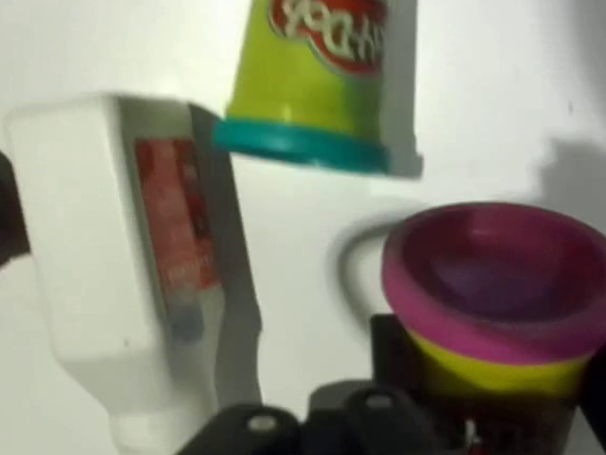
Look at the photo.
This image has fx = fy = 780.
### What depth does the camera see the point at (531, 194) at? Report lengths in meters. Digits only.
0.234

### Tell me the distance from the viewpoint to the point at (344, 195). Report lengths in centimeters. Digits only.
24.7

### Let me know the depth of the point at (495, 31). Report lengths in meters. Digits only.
0.231

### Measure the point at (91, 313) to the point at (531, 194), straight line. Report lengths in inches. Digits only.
5.2

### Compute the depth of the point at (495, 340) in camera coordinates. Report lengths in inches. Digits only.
5.6

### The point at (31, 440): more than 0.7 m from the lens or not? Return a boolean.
false

